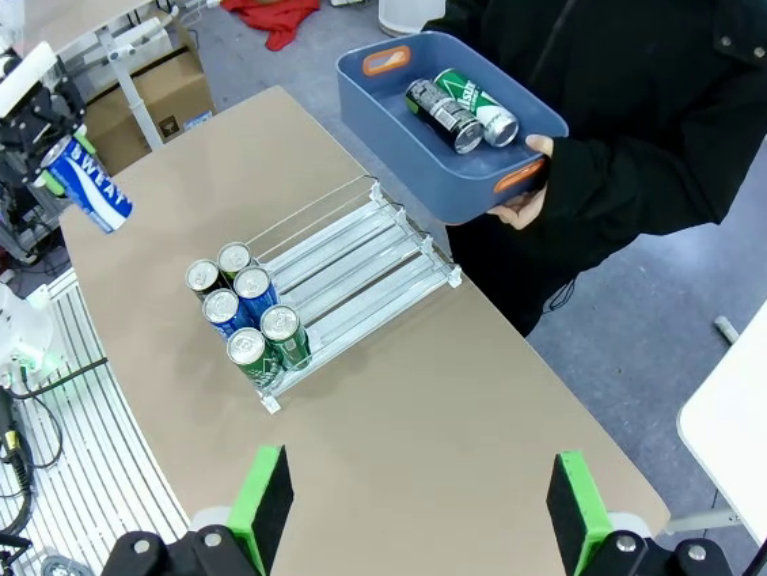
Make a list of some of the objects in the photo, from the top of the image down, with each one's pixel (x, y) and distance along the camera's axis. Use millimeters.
cardboard box: [174, 90]; 1753 mm
black soda can: [426, 99]; 610 mm
green soda can: [500, 127]; 583 mm
white wire rack: [352, 261]; 827 mm
black soda can: [204, 277]; 670 mm
green soda can: [283, 328]; 626 mm
green soda can: [249, 349]; 611 mm

